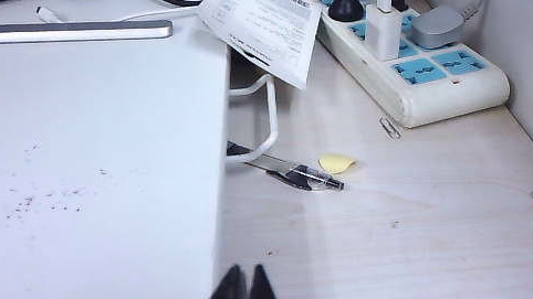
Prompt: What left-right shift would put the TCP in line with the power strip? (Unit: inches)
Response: 4 in right

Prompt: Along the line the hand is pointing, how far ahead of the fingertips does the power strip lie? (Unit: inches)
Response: around 13 in

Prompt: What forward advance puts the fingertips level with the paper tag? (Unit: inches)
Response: around 13 in

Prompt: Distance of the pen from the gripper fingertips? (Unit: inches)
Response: around 10 in

